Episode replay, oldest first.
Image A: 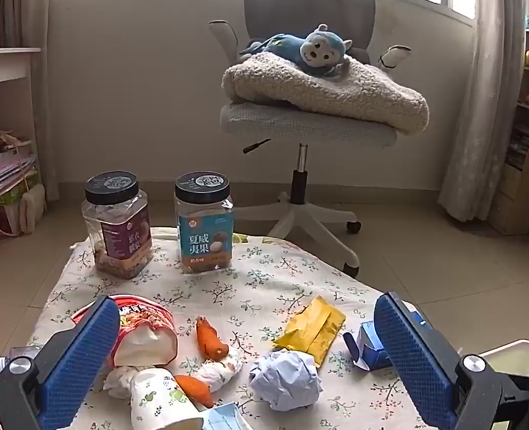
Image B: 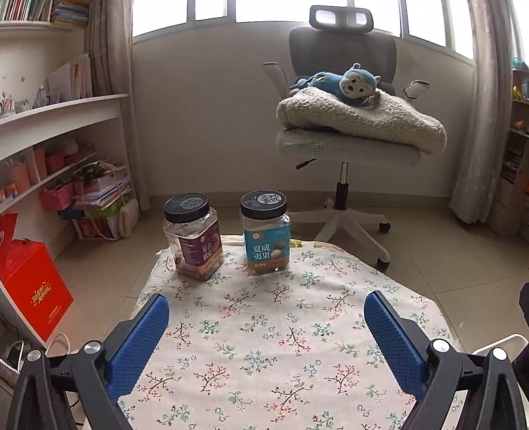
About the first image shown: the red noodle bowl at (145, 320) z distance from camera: 33.5 cm
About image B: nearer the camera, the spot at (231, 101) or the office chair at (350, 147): the office chair at (350, 147)
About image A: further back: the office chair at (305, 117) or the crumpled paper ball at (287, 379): the office chair
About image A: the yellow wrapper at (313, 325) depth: 43.7 cm
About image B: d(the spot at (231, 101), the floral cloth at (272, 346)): 118.5 cm
